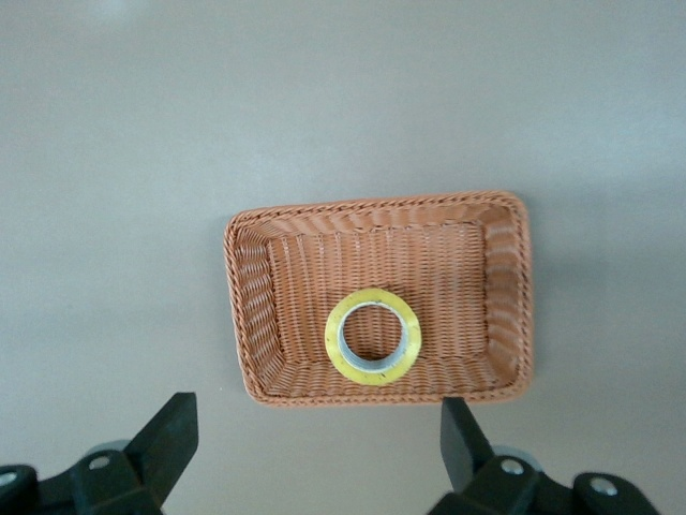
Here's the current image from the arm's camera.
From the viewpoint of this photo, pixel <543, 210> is 0.51m away.
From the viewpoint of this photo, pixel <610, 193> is 0.50m away.
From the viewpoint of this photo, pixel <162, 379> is 0.59m away.
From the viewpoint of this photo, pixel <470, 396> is 0.49m away.
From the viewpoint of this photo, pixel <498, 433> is 0.55m away.
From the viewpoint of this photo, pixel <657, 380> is 0.52m away.
